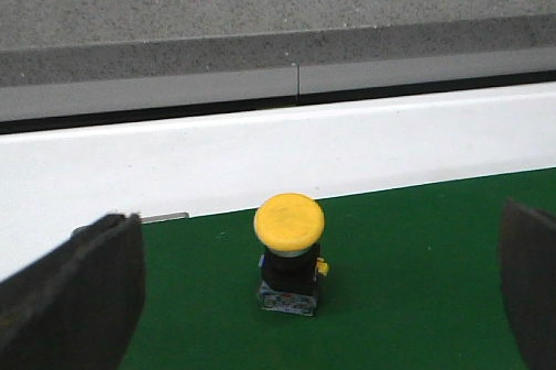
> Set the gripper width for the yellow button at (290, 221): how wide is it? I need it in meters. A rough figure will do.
0.04 meters
